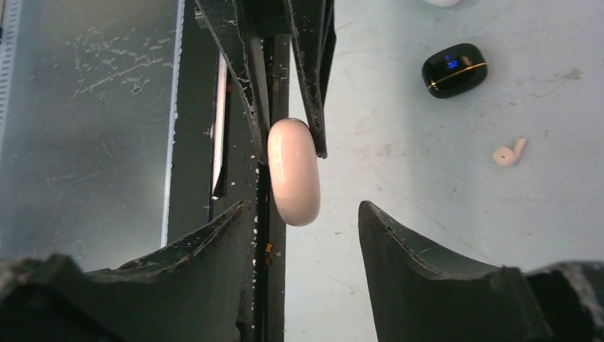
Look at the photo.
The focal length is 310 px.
The distance between the lens and point (364, 230) is 13.1cm.
In camera coordinates, the black case @ (454, 69) has a depth of 27.5cm.
For point (329, 152) versus point (134, 78), closer to the camera is point (329, 152).
